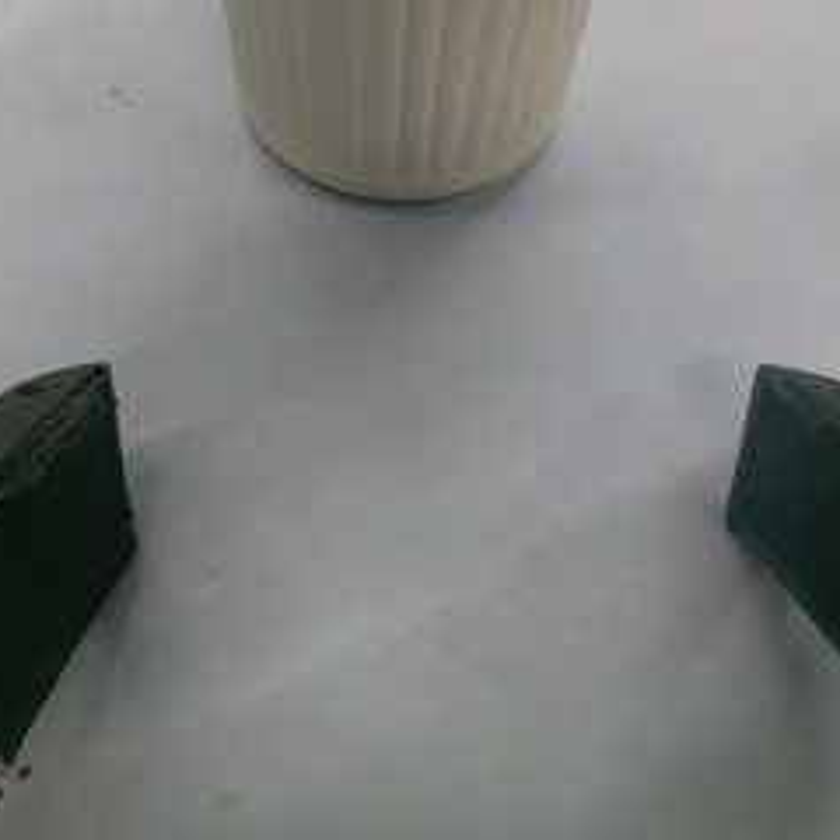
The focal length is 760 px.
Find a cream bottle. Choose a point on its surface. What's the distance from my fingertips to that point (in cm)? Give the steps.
Where the fingertips would meet: at (449, 434), depth ≈ 11.2 cm
Cream bottle: at (411, 96), depth ≈ 10.5 cm
Ahead = object depth − fingertip depth = 10.5 − 11.2 = -0.7 cm
Right of the fingertips ≈ -0.6 cm
Down from the fingertips ≈ -4.7 cm
Straight-line distance = √(ahead² + right² + down²) = √((-0.7)² + (-0.6)² + (-4.7)²) = 4.8 cm
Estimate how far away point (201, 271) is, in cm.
11.9
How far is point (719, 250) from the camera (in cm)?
12.2
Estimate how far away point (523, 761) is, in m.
0.09
